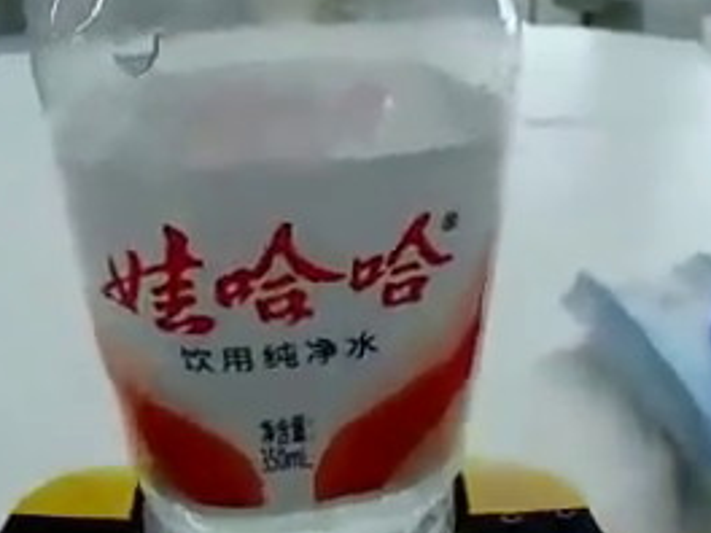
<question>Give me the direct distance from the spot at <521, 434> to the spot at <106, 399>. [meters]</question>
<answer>0.132 meters</answer>
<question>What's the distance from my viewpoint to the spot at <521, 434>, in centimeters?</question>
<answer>16.7 centimeters</answer>
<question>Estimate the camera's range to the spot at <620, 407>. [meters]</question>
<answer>0.176 meters</answer>
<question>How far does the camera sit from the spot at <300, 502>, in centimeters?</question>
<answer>7.3 centimeters</answer>
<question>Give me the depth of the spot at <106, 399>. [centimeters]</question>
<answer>17.0 centimeters</answer>
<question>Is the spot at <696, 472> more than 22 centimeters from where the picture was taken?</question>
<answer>No</answer>
